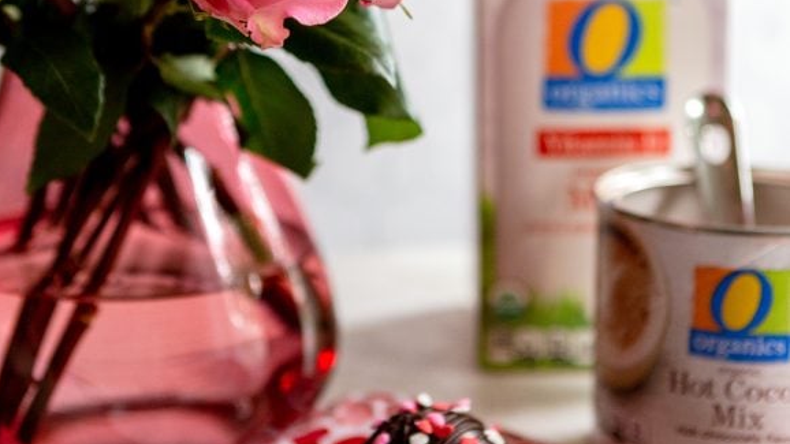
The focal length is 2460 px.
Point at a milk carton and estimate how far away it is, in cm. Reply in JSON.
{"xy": [596, 45], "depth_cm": 94.5}
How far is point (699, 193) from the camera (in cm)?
90.6
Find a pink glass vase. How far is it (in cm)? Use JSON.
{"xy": [129, 303], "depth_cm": 84.9}
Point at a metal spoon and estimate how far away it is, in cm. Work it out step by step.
Pixel: (719, 161)
Endpoints: (704, 93), (734, 224)
Span in the image = √((734 − 704)² + (224 − 93)²) = 134 px
Physical span ≈ 4.9 cm
Distance from the camera = focal length × physical span / span in the image = 2460 × 4.9 / 134 = 90.0 cm
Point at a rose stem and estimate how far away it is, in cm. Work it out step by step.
Pixel: (86, 301)
Endpoints: (22, 443), (156, 144)
Span in the image = √((156 − 22)² + (443 − 144)²) = 328 px
Physical span ≈ 11.3 cm
Distance from the camera = focal length × physical span / span in the image = 2460 × 11.3 / 328 = 84.8 cm
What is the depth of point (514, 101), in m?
0.950
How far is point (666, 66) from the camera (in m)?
0.949
